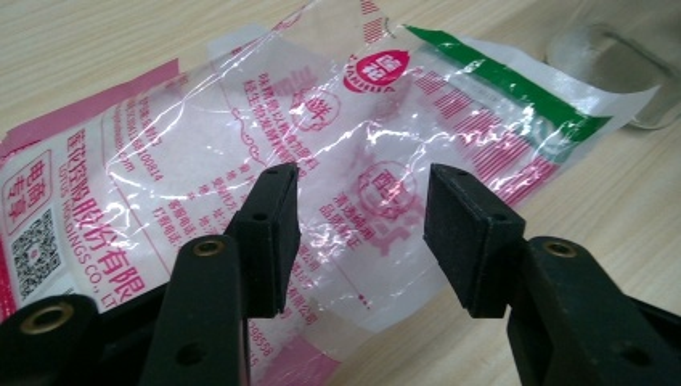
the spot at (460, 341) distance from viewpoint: 13.7 centimetres
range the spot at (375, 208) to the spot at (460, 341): 6.6 centimetres
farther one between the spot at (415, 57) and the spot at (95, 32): The spot at (95, 32)
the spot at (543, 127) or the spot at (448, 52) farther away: The spot at (448, 52)
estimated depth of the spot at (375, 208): 11.9 centimetres
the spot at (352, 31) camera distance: 14.4 centimetres
